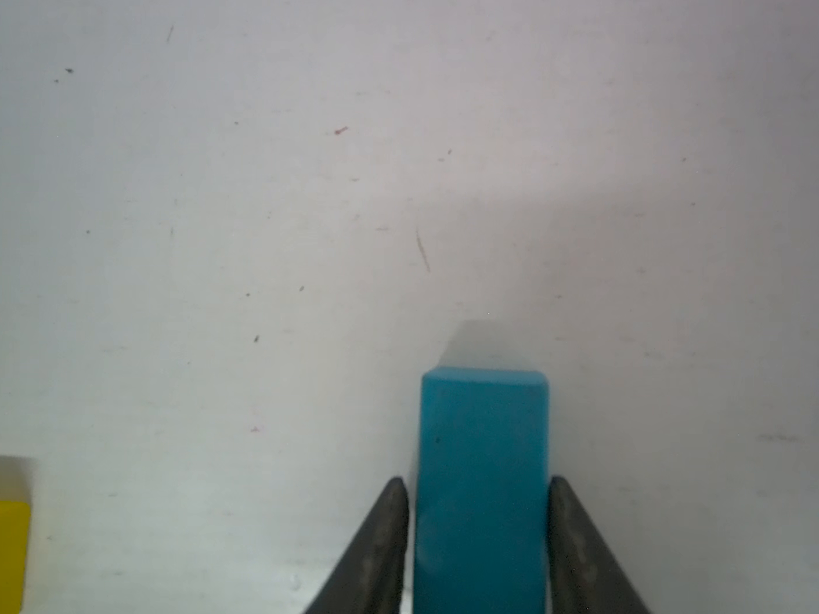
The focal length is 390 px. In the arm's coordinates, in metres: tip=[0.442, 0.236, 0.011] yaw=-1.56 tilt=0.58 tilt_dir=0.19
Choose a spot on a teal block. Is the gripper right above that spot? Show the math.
Teal block: pixel (482, 444)
Going straight down, the gripper lands at: (470, 500)
Gap right in the image ≈ 0.004 m
Gap up in the image ≈ 0.016 m
Image right, in the arm's axes = (cos(yaw), sin(yaw)) = (cos(-1.56), sin(-1.56)) = (0.011, -1.000)
Image up, in the arm's axes = (-sin(yaw), cos(yaw)) = (1.000, 0.011)
Move = gap right × image right + gap up × image up = 0.004 × (0.011, -1.000) + 0.016 × (1.000, 0.011) = (0.016, -0.004) m
Goal = tip + move = (0.442, 0.236) + (0.016, -0.004) = (0.458, 0.232) m
Length of the move = √(0.016² + (-0.004)²) = 0.016 m
Lined up (within 0.02 m)? 0.016 < 0.02, so yes
